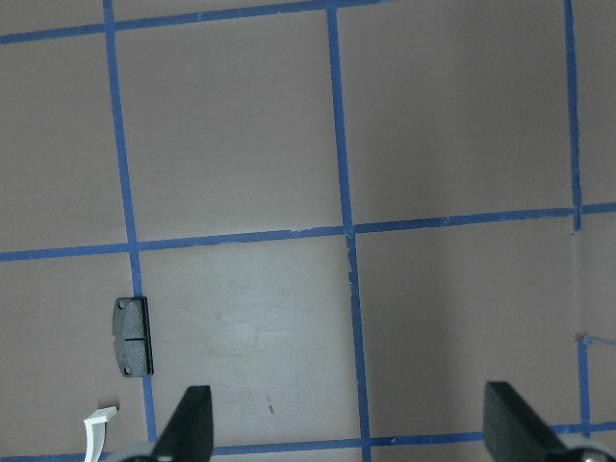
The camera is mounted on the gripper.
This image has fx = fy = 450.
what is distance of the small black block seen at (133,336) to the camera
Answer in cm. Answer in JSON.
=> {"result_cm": 49.2}
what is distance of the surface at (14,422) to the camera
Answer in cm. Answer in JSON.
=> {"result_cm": 51.5}
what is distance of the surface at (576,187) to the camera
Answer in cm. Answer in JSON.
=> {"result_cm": 47.1}
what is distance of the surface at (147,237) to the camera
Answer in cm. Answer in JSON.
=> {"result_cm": 49.4}
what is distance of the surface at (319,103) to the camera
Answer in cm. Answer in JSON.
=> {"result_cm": 47.7}
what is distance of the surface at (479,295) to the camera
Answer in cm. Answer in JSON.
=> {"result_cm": 48.2}
